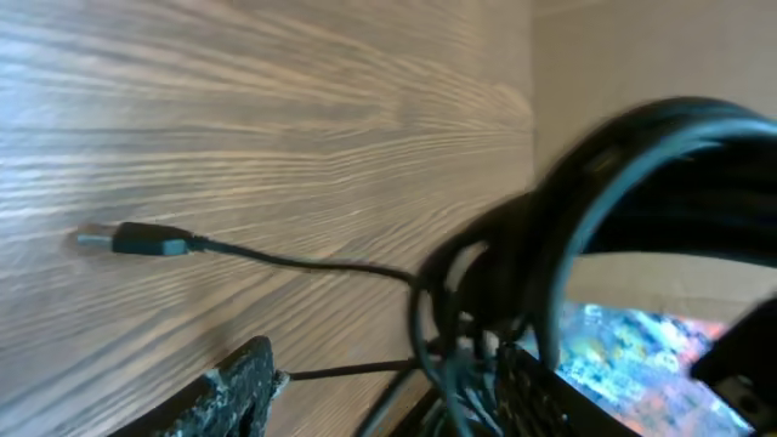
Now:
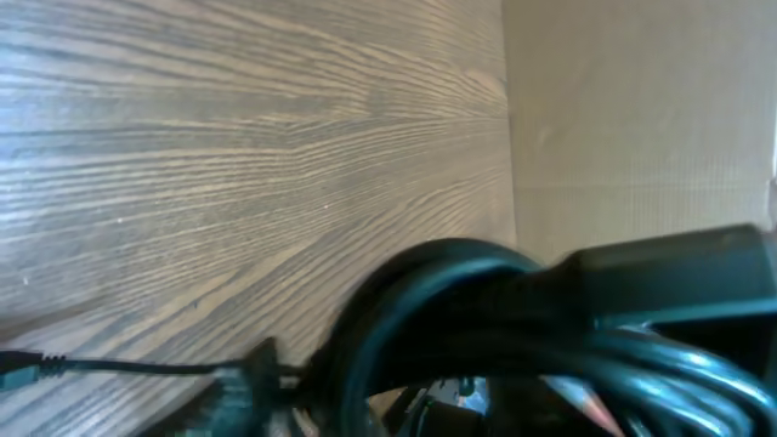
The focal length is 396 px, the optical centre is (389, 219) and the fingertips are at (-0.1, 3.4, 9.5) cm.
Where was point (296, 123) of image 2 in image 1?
[331, 130]
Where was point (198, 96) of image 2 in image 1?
[244, 101]
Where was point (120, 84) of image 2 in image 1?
[174, 87]
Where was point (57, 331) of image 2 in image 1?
[105, 320]
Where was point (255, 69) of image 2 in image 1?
[296, 77]
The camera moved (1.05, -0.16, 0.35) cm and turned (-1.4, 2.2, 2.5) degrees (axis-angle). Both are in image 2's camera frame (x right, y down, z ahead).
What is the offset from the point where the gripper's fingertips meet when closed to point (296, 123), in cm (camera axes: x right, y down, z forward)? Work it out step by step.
In image 1: (331, 130)
Lens distortion: small
Corrected for the turn = (331, 130) rotated by (1.4, -2.2, -2.5) degrees = (311, 122)
Shift in x = 311 - 296 = 15 px
Pixels from centre = 311 - 389 = -78 px
Depth = (focal length · move right - pixels from centre · move ahead) / shift = (396 · 1.05 - (-78) · 0.35) / 15 = (415.8 - (-27.3)) / 15 = 443.1 / 15 = 29.5 cm
Right of the camera = (x - centre x) · depth / focal length = (296 - 389) · 29.5 / 396 = -6.9 cm
Down from the camera = (y - centre y) · depth / focal length = (123 - 219) · 29.5 / 396 = -7.2 cm
From the fingertips = (right, down, depth) - fingertips = (-6.9, -7.2, 29.5) - (-0.1, 3.4, 9.5) = (-6.8, -10.6, 20.0) cm
Is that point where the fingertips would close? no
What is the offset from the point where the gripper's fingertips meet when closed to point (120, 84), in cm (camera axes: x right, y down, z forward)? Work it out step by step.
In image 1: (174, 87)
Lens distortion: small
Corrected for the turn = (174, 87) rotated by (1.4, -2.2, -2.5) degrees = (146, 83)
Shift in x = 146 - 120 = 26 px
Pixels from centre = 146 - 389 = -243 px
Depth = (focal length · move right - pixels from centre · move ahead) / shift = (396 · 1.05 - (-243) · 0.35) / 26 = (415.8 - (-85.05)) / 26 = 500.85 / 26 = 19.3 cm
Right of the camera ≈ -13.3 cm
Down from the camera ≈ -6.7 cm
From the fingertips = (right, down, depth) - fingertips = (-13.3, -6.7, 19.3) - (-0.1, 3.4, 9.5) = (-13.2, -10.1, 9.8) cm
Is that point where the fingertips would close? no
